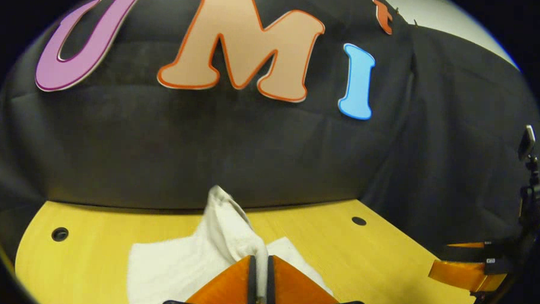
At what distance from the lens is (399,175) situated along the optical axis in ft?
2.45

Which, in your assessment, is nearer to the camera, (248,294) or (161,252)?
(248,294)

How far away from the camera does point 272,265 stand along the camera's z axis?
4.45 inches

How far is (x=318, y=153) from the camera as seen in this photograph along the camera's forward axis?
527 millimetres

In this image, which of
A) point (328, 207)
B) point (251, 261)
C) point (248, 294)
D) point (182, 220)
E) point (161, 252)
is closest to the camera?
point (248, 294)

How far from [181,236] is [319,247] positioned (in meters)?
0.33

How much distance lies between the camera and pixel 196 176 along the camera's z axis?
0.40m

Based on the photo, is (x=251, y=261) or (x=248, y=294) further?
(x=251, y=261)

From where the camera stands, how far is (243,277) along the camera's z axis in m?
0.10

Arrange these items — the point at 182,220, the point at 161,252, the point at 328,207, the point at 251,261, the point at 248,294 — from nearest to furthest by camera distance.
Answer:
the point at 248,294, the point at 251,261, the point at 161,252, the point at 182,220, the point at 328,207

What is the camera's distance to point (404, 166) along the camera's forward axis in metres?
0.73

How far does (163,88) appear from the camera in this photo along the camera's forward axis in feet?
1.02

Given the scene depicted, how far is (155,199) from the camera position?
37.7 cm

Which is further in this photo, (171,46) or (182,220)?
(182,220)

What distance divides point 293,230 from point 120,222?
445mm

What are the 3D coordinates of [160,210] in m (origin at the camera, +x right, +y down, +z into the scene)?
(-0.282, 0.163, 0.413)

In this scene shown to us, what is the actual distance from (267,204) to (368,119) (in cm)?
45.4

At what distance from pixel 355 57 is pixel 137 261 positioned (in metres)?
0.79

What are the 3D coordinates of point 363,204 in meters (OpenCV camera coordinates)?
(0.385, 0.231, 0.686)

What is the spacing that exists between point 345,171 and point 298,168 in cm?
19.6

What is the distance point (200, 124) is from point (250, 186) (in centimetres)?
21.3

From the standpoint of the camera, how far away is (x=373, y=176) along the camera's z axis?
2.333 feet

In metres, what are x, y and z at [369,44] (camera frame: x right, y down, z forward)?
(0.337, -0.433, 0.498)
